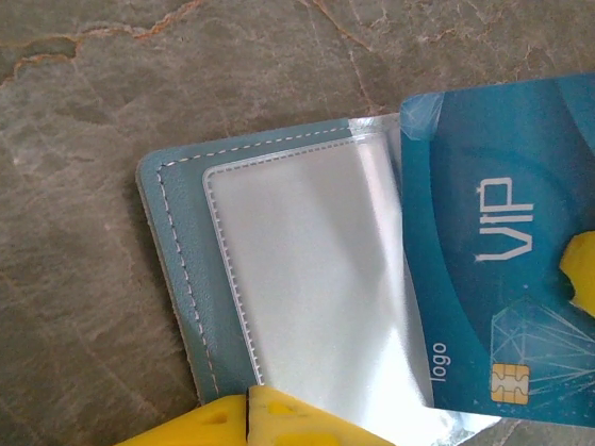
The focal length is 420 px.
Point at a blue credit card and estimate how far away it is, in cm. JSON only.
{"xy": [499, 183], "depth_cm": 10.2}
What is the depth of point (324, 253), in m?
0.104
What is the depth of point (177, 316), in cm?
8.9
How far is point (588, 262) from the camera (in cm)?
9.5
